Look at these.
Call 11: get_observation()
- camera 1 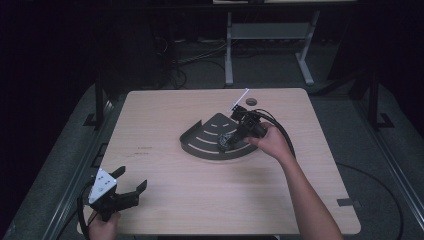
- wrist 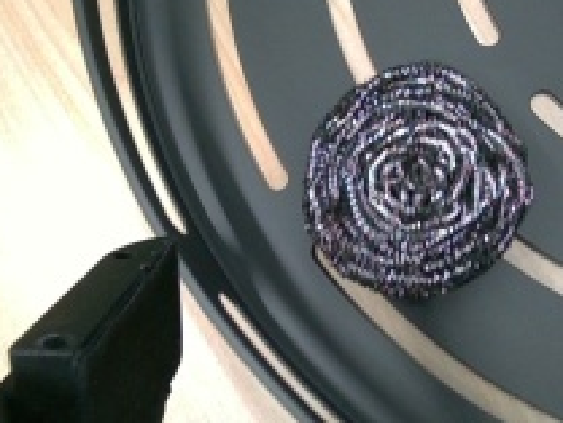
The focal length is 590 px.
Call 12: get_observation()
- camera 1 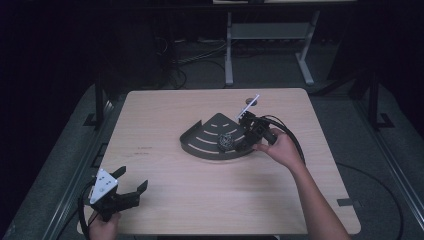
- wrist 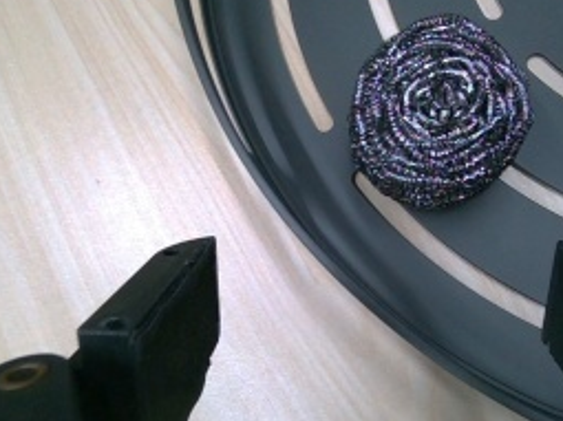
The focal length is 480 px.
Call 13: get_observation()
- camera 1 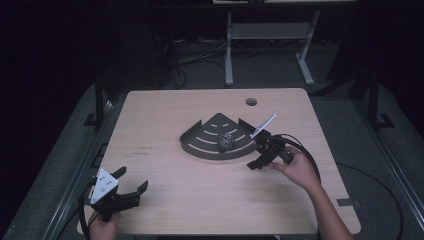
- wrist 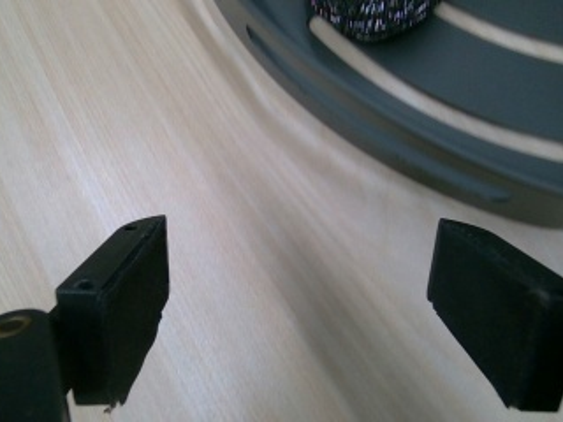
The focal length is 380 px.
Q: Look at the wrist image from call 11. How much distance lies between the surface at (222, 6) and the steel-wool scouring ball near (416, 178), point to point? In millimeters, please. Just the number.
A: 101
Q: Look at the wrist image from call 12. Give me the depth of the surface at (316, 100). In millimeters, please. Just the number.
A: 196
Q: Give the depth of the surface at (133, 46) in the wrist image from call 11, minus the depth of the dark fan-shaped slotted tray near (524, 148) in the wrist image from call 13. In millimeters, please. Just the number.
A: 46
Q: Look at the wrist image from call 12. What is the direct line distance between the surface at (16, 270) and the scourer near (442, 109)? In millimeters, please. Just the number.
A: 184
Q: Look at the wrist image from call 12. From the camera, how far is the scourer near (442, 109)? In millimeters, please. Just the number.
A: 143
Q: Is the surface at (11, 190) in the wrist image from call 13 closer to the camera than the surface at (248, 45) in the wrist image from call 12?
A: yep
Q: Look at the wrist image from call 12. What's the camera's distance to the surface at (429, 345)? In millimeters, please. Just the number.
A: 160
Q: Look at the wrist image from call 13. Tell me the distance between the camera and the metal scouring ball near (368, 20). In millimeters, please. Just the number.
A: 155
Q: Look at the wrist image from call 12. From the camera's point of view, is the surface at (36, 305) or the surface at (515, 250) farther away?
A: surface at (36, 305)
